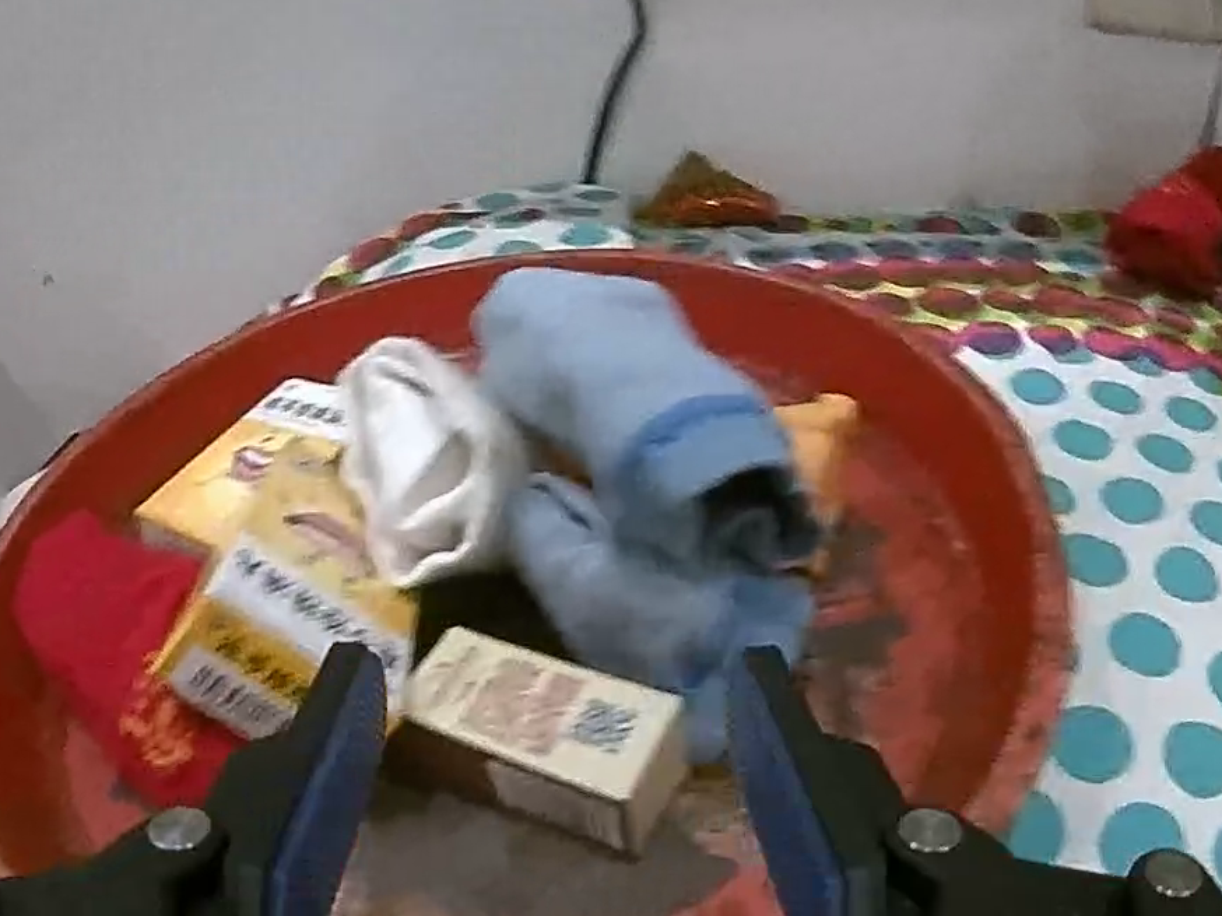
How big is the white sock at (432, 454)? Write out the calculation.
Actual span: about 6.5 cm
Opposite edges: (404, 338), (462, 573)
Span in the image = sqrt((462 - 404)^2 + (573 - 338)^2) = 242 px
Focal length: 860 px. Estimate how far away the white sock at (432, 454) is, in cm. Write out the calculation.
Depth = focal length * actual span / span in the image = 860 * 6.5 / 242 = 23.1 cm
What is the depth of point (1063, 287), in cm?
36.7
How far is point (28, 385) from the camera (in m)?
0.693
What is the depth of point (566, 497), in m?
0.210
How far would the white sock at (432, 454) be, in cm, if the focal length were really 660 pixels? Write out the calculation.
Depth = focal length * actual span / span in the image = 660 * 6.5 / 242 = 17.7 cm
